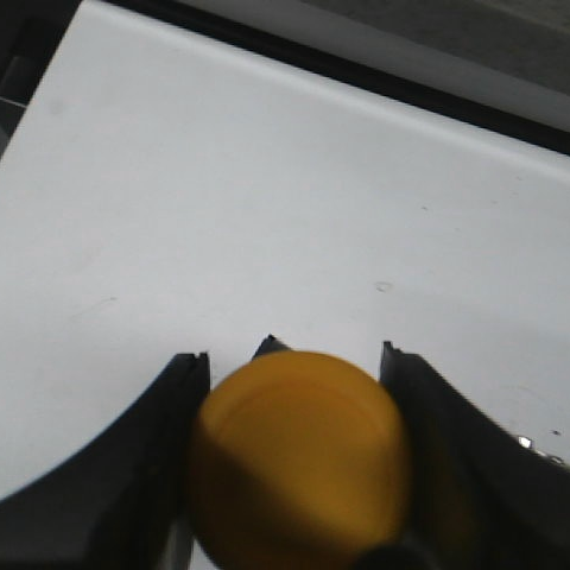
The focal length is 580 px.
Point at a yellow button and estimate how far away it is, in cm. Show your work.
Location: (299, 474)
Opposite edges: (189, 460), (410, 460)
Size in pixels = 410 − 189 = 221 px
Actual size ≈ 3.7 cm
Depth = focal length × actual size ÷ size in pixels = 580 × 3.7 ÷ 221 = 9.7 cm
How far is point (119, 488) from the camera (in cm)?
7.0
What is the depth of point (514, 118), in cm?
35.8
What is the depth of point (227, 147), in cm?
34.4
